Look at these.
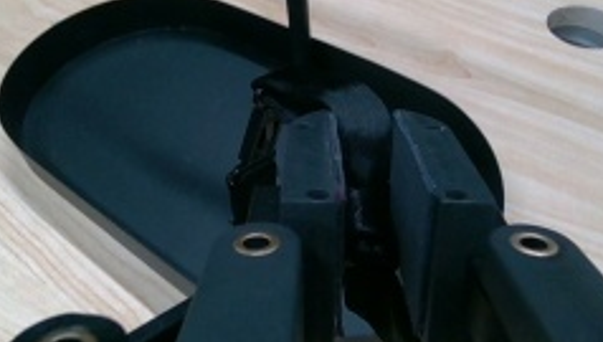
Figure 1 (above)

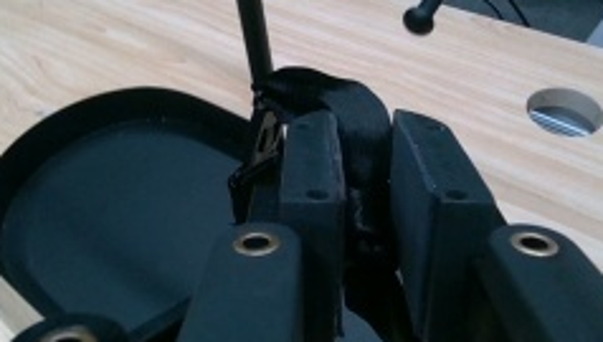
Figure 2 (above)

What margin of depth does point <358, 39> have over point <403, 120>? Approx. 34.1 cm.
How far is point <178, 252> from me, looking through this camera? Approx. 31.5 cm.
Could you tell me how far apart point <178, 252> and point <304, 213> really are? Approx. 25.1 cm.
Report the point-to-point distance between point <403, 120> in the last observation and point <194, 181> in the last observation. Approx. 26.5 cm.
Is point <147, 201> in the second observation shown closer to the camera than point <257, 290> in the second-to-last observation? No.
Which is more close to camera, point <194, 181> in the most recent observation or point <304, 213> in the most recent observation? Point <304, 213> in the most recent observation.
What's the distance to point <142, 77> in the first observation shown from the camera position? Approx. 35.4 cm.
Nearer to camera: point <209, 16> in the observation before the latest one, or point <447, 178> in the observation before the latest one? Point <447, 178> in the observation before the latest one.
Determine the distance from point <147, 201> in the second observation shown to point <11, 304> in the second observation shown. Approx. 9.1 cm.
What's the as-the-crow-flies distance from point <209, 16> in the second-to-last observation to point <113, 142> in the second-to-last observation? Approx. 11.0 cm.
